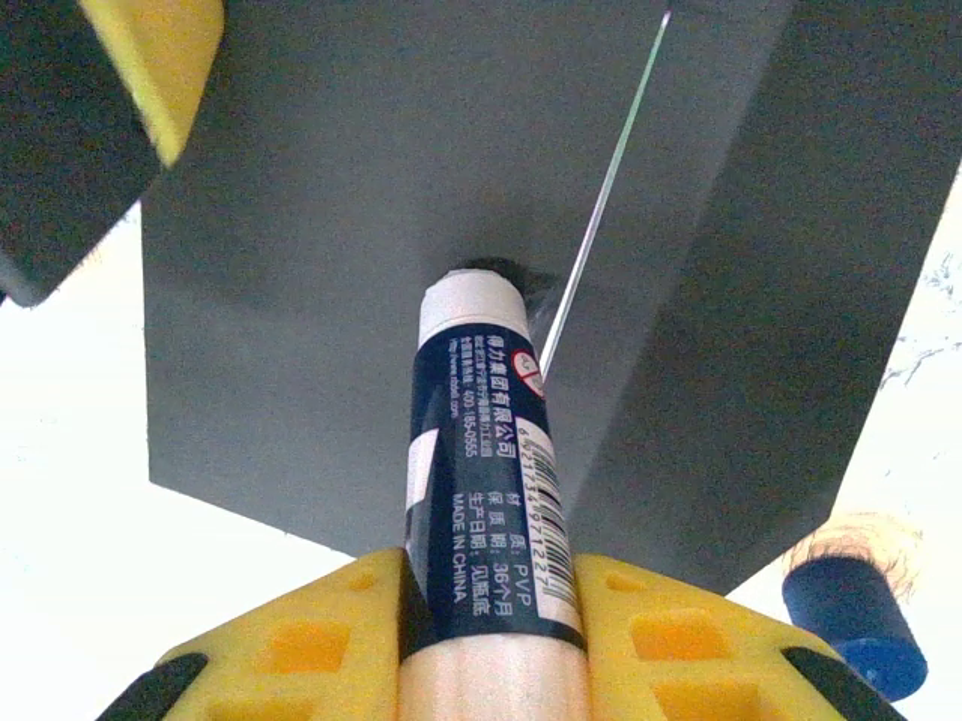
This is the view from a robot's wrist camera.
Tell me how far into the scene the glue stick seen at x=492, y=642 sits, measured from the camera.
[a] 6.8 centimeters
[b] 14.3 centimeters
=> [a] 6.8 centimeters
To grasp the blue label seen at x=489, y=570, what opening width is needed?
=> 2.3 centimeters.
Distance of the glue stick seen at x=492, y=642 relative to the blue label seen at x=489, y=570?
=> 0.9 centimeters.
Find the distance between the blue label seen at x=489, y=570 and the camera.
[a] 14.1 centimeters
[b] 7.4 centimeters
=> [b] 7.4 centimeters
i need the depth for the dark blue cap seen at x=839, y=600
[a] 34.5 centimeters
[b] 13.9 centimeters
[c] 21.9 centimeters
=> [b] 13.9 centimeters
